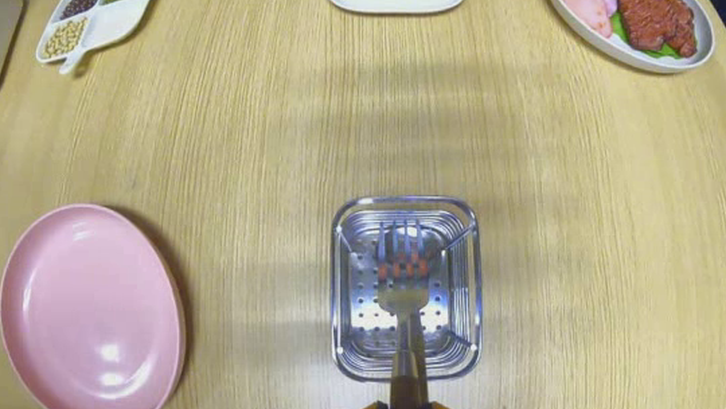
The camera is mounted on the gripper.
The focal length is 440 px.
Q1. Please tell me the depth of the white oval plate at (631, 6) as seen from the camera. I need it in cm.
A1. 33.7 centimeters, roughly.

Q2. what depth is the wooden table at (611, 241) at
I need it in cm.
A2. Looks like 30.0 centimeters.

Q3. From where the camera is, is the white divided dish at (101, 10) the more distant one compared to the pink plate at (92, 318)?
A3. Yep

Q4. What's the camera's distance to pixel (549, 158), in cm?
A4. Looks like 32.4 centimeters.

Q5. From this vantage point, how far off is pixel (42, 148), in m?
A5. Estimated at 0.367 meters.

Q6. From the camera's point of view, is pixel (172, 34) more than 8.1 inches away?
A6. Yep

